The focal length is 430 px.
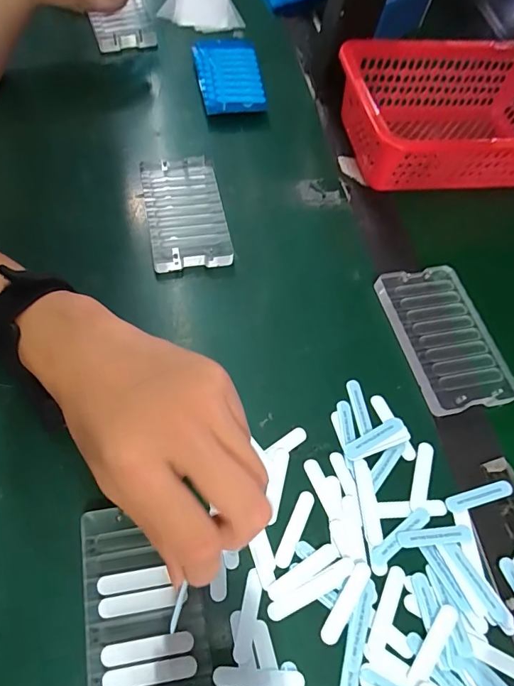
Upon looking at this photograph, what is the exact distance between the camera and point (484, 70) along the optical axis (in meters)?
0.51

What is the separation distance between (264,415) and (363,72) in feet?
1.21

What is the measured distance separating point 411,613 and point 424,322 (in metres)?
0.21

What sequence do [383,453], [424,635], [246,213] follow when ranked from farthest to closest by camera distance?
[246,213] → [383,453] → [424,635]

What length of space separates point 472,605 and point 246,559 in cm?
14.0

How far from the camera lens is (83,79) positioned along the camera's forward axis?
495 millimetres

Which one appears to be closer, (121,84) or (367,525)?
(367,525)

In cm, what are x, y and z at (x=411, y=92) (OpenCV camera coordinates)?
(15.6, -25.7, 50.4)

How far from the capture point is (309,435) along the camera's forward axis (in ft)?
1.02

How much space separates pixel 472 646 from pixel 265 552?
0.426 feet

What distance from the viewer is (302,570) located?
0.868 ft

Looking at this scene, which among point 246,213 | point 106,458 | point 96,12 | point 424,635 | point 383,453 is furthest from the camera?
point 96,12

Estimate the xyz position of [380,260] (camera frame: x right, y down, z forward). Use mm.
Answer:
(104, -68, 407)

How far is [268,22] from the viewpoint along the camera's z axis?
1.888 feet

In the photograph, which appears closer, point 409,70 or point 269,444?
point 269,444

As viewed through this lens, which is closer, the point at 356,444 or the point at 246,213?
the point at 356,444

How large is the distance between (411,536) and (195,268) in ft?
0.85

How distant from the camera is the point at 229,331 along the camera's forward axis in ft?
1.15

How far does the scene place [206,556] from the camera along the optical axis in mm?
164

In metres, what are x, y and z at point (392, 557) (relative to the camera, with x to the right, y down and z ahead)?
(0.084, 0.139, 0.277)

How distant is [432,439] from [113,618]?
244 millimetres

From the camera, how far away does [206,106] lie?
463 millimetres

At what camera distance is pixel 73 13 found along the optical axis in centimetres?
46.5
